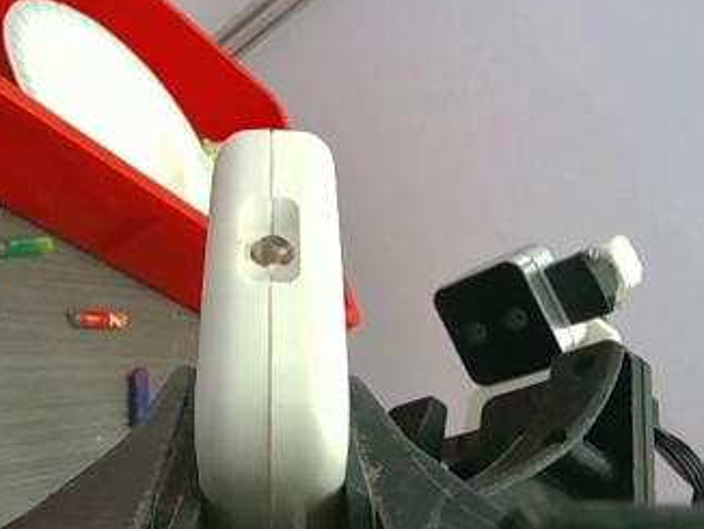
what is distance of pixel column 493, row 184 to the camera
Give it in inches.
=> approximately 31.9 inches
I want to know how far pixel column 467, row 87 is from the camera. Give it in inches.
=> approximately 32.8 inches
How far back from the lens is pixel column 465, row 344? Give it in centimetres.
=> approximately 32.3 centimetres
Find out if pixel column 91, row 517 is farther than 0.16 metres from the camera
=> no
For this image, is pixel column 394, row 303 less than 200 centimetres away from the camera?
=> yes
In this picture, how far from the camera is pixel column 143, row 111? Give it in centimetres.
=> approximately 66.2 centimetres
